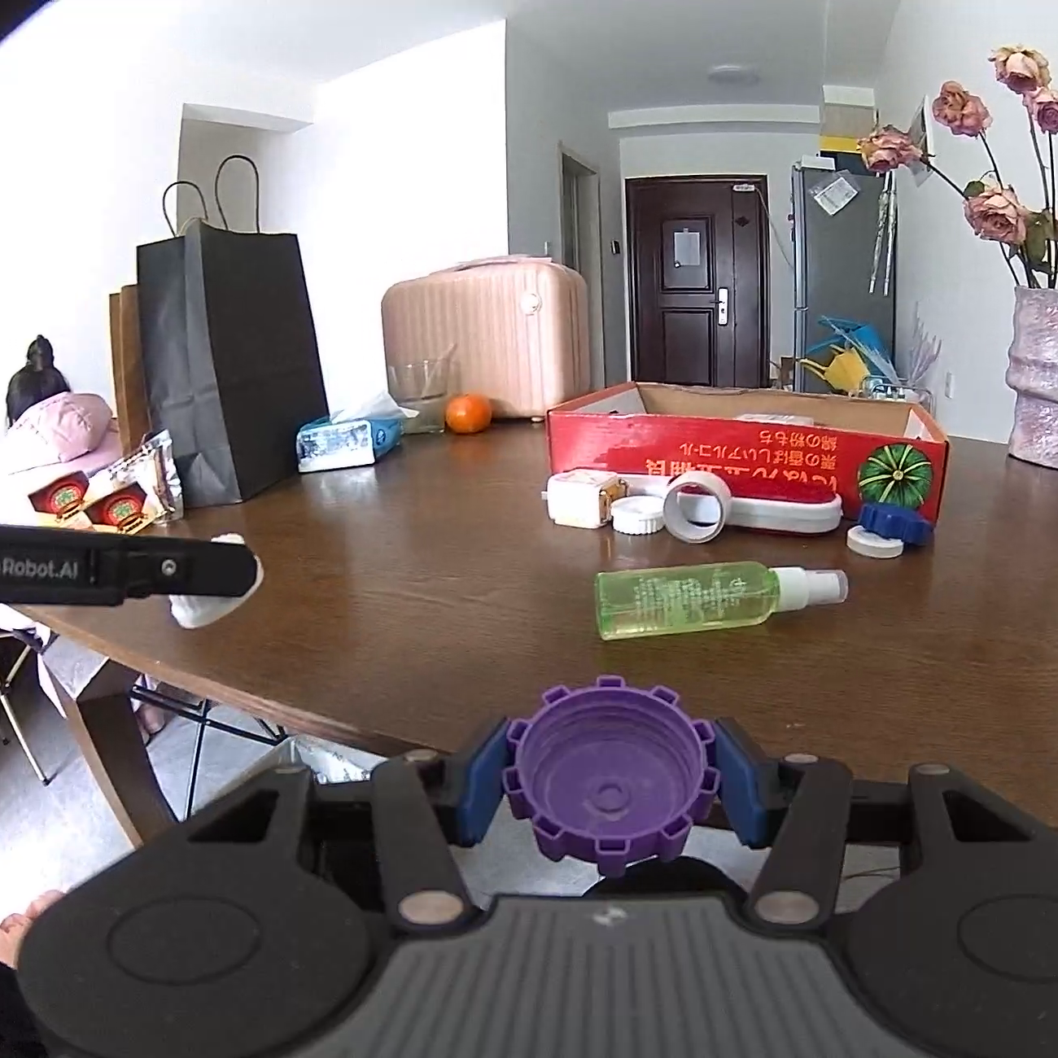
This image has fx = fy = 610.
Prompt: For this image, determine the depth of the green spray bottle located at (705, 601). A rough figure will do. Spell it out.
Response: Twenty-nine centimetres.

Prompt: Give your best guess for how wide the green spray bottle located at (705, 601) is. A rough figure will do. Spell it out.
Response: Three centimetres.

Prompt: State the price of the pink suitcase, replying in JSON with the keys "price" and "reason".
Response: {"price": null, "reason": "The photo doesn't show what the suitcase cost."}

Prompt: Pick the farther one: the flat white lid located at (876, 542) or the red cardboard box located at (741, 465).
Response: The red cardboard box.

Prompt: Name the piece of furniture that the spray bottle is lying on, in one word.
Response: Table

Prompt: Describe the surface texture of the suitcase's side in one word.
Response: Ribbed

